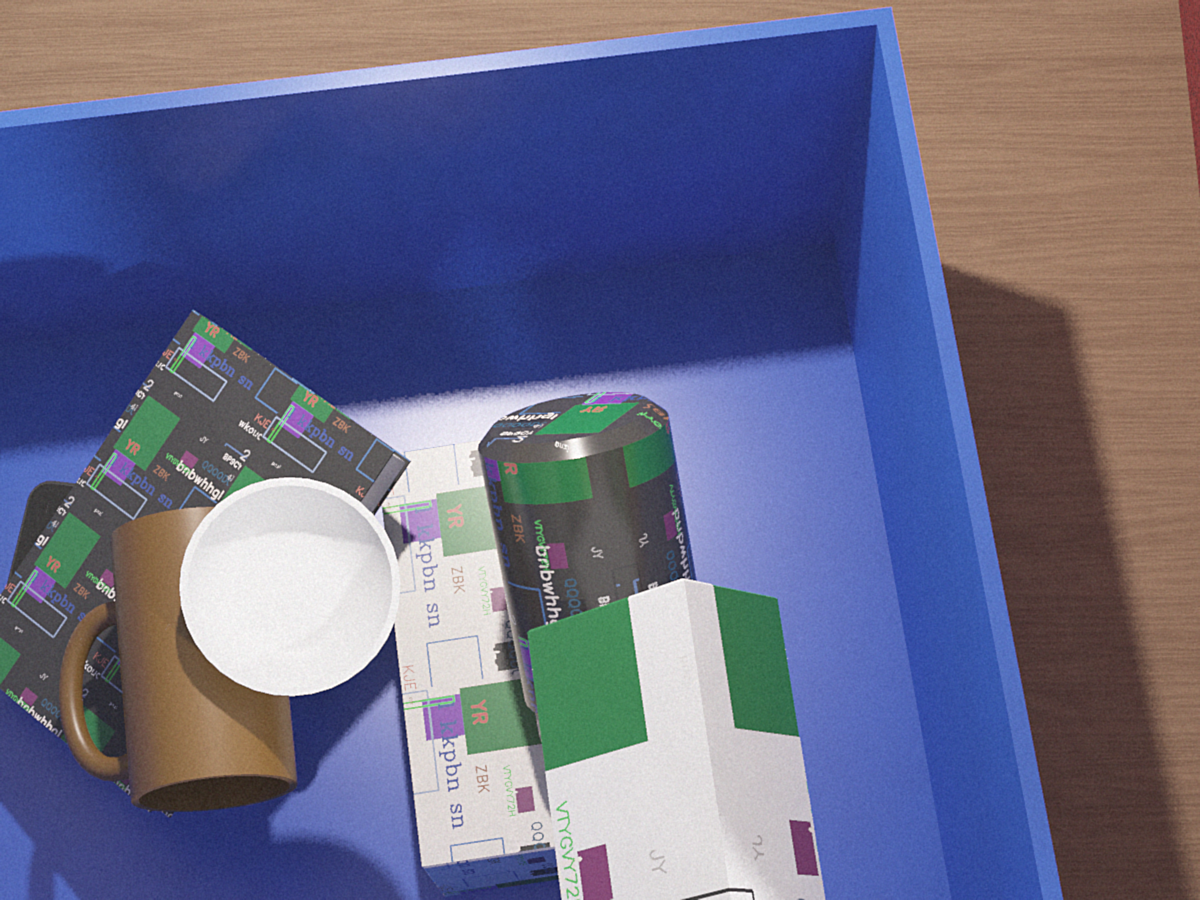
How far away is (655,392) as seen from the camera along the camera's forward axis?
1.330 m

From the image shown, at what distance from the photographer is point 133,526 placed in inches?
45.04

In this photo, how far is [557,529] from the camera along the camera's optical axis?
111.2 centimetres

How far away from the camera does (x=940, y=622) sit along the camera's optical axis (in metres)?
1.182

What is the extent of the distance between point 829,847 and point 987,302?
0.917 ft

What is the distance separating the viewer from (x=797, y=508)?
1310mm

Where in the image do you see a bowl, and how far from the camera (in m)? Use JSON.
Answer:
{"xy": [290, 586], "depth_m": 1.133}

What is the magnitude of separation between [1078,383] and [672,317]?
196 millimetres

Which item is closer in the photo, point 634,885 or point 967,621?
point 634,885

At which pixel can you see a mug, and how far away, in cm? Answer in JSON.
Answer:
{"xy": [173, 689], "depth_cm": 111.7}

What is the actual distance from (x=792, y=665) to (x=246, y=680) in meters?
0.290

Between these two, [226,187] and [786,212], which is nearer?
[226,187]

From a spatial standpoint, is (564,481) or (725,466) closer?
(564,481)

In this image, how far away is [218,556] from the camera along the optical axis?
1127 mm

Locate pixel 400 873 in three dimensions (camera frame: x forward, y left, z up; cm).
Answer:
(125.0, 8.9, -18.9)

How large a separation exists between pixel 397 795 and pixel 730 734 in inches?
10.88

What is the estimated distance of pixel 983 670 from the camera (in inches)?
43.05

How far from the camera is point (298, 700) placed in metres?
1.278

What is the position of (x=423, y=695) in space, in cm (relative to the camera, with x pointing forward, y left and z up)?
(120.9, 7.6, -10.6)
